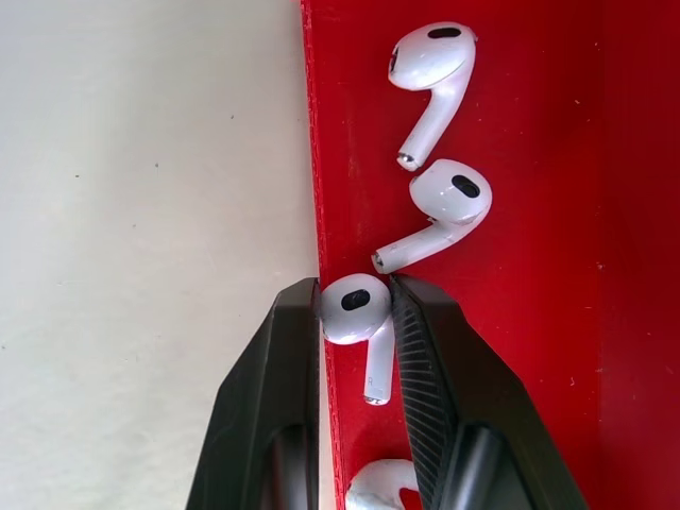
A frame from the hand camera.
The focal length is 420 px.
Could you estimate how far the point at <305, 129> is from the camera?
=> approximately 10.3 centimetres
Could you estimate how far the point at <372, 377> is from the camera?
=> approximately 9.8 centimetres
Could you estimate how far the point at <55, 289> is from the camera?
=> approximately 10.9 centimetres
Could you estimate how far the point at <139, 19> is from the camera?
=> approximately 10.3 centimetres
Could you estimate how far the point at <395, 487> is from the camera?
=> approximately 10.0 centimetres
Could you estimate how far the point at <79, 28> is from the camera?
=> approximately 10.3 centimetres
